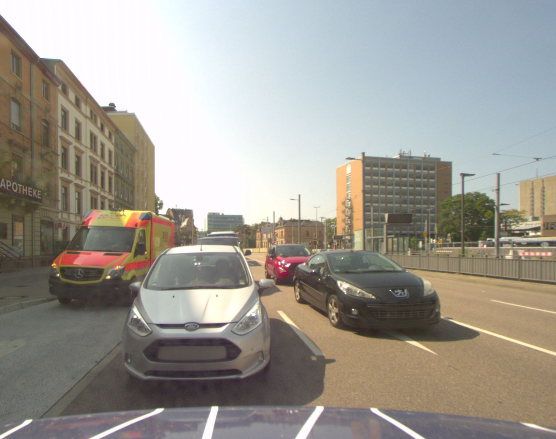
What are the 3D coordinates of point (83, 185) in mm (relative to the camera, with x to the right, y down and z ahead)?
(-18985, -3426, 27418)

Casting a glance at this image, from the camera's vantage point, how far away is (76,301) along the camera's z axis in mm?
6165

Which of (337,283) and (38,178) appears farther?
(38,178)

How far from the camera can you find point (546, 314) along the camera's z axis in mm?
8648

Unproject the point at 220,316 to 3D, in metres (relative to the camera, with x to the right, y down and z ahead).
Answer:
(-0.63, 1.03, 3.17)

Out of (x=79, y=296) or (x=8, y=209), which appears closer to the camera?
(x=79, y=296)

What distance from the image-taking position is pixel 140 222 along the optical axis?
8534 millimetres

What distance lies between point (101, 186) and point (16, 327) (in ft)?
102

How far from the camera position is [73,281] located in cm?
625

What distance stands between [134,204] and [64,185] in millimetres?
21316

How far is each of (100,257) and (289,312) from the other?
4955 millimetres

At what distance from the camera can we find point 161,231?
33.5ft

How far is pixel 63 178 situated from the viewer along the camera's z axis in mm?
23282

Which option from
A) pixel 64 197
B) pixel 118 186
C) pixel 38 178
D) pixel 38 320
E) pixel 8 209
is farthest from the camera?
pixel 118 186

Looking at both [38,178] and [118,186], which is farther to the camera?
[118,186]

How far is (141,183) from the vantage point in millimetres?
49414

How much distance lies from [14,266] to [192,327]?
21435mm

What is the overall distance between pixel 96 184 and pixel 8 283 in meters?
21.6

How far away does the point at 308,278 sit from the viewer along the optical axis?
23.4 ft

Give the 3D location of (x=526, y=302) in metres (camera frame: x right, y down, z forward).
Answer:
(6.92, 2.48, 10.42)

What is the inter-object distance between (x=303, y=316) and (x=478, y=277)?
1159 cm

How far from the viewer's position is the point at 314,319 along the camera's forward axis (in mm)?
7062

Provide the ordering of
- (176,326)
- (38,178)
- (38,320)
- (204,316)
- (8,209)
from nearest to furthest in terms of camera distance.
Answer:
(176,326) → (204,316) → (38,320) → (8,209) → (38,178)
